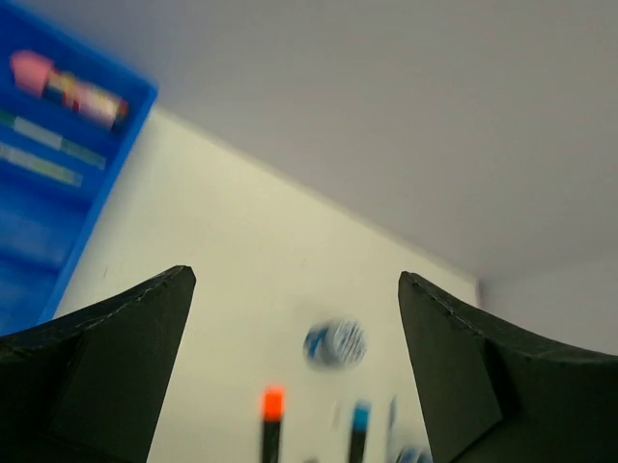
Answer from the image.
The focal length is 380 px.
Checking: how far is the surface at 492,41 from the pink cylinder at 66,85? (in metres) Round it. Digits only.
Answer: 0.50
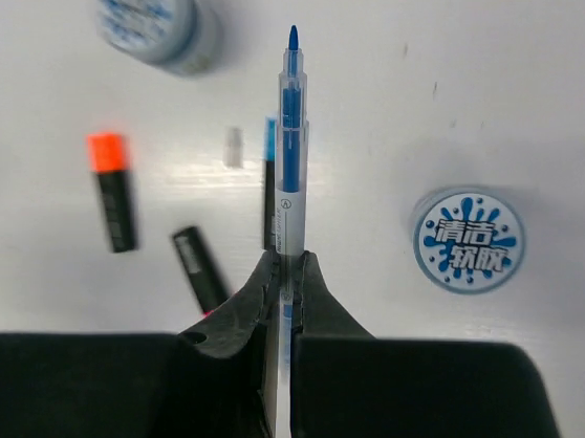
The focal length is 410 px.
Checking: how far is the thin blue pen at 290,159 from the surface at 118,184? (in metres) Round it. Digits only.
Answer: 0.28
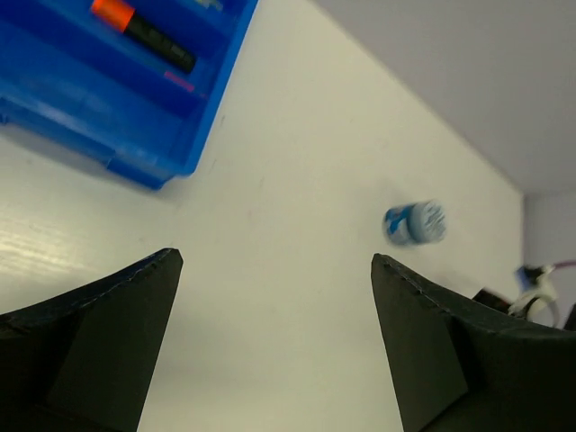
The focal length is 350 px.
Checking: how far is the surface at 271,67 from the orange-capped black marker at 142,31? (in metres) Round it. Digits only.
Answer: 0.17
